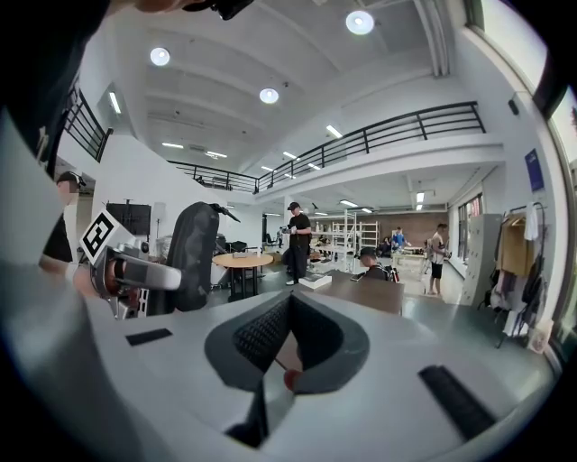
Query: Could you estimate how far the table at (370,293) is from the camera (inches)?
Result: 36.0 inches.
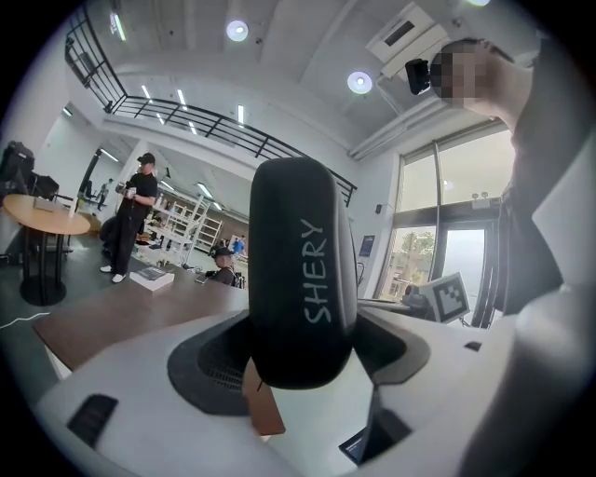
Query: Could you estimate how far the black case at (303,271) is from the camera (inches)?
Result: 3.0 inches.
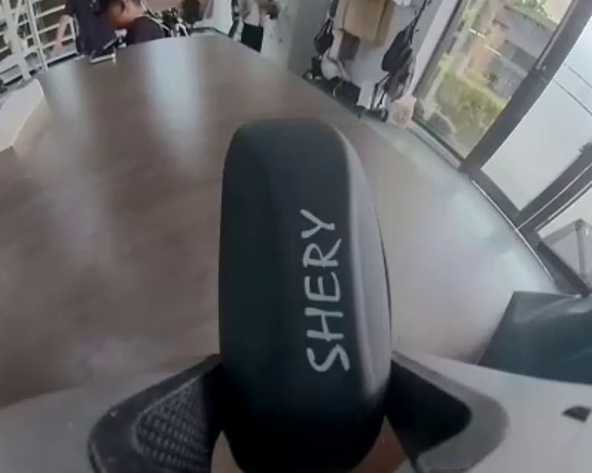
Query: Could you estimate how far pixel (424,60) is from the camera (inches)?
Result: 68.3 inches.
